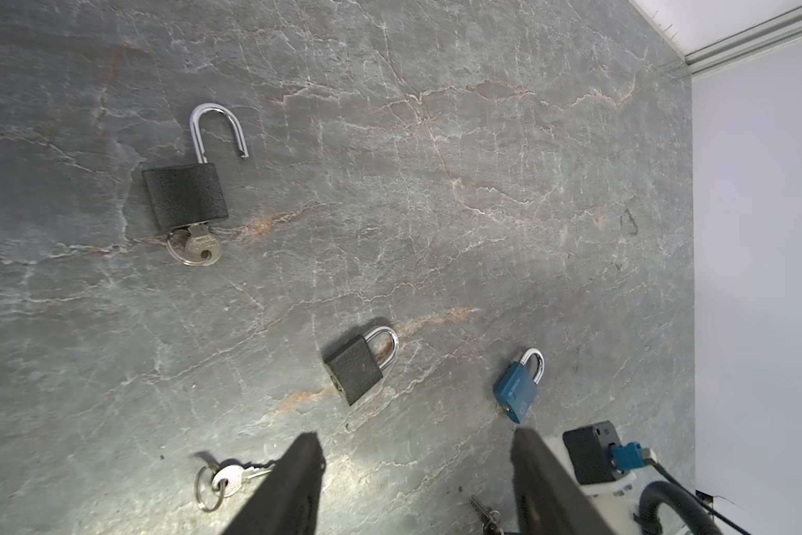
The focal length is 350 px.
Query: Reading the image from right to left, which do you come to first, the small dark padlock at (x=354, y=368) or the blue padlock at (x=516, y=392)?
Result: the blue padlock
Query: Which side of the blue padlock at (x=516, y=392) is the inner side, facing the small dark padlock at (x=354, y=368), in the image, right or left?
Result: left
